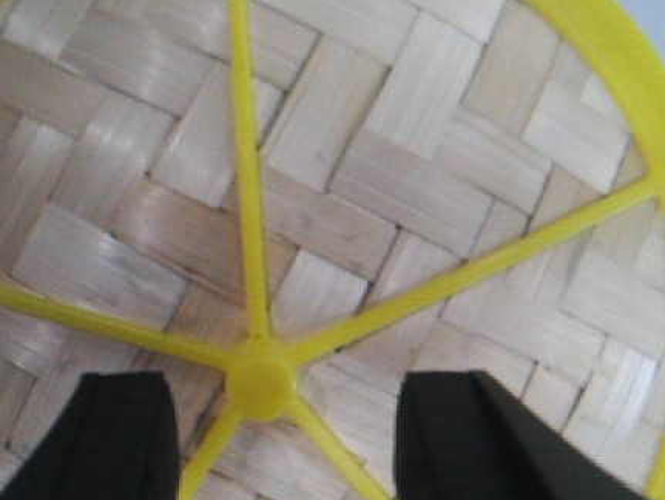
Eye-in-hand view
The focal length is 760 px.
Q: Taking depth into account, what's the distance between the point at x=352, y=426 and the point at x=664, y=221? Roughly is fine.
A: Around 8cm
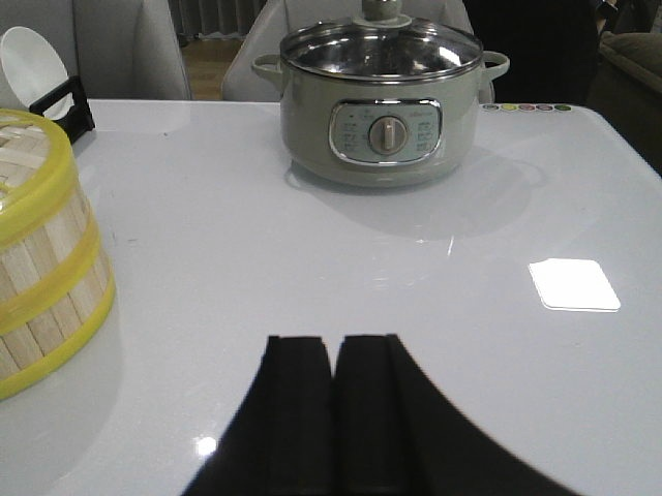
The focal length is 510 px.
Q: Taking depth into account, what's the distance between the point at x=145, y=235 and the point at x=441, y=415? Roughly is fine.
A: Around 50cm
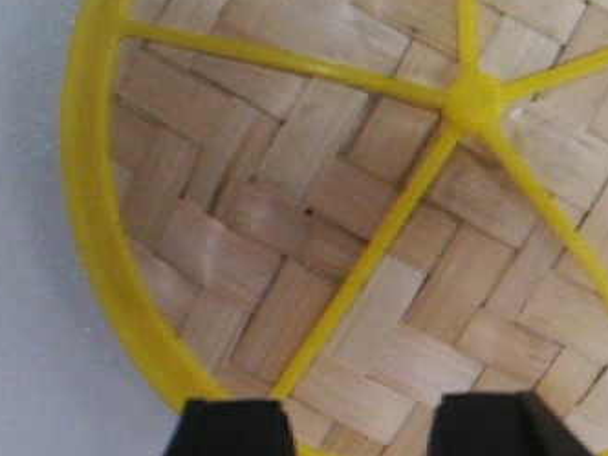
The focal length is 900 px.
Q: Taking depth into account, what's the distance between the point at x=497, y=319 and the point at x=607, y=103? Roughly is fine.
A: Around 6cm
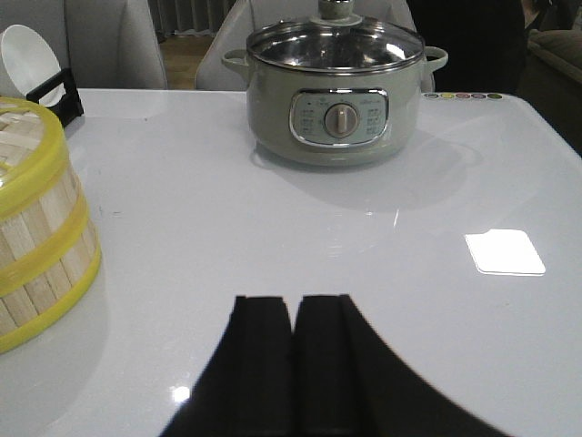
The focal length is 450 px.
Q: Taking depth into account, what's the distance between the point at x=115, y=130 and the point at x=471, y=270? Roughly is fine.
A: Around 56cm
